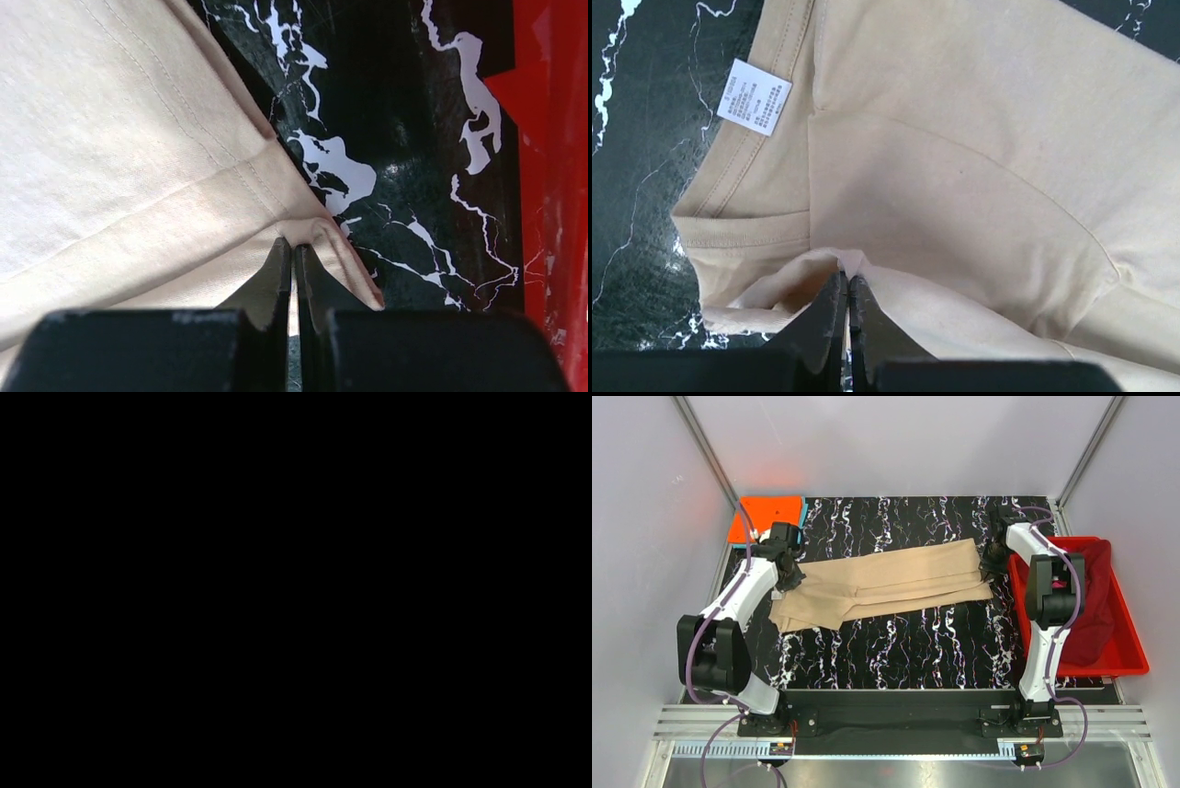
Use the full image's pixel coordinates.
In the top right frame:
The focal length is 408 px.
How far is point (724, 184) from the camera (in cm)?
22.6
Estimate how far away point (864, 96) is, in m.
0.21
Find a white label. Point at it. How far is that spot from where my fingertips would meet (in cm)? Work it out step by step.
Where the fingertips would meet: at (849, 287), depth ~ 14.9 cm
White label: at (755, 97), depth ~ 21.5 cm
Forward = object depth - fingertip depth = 21.5 - 14.9 = 6.6 cm
Right of the fingertips ~ -5.1 cm
Down from the fingertips ~ -9.2 cm
Total distance = sqrt(forward**2 + right**2 + down**2) = sqrt(6.6**2 + (-5.1)**2 + (-9.2)**2) = 12.4 cm
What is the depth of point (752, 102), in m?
0.22
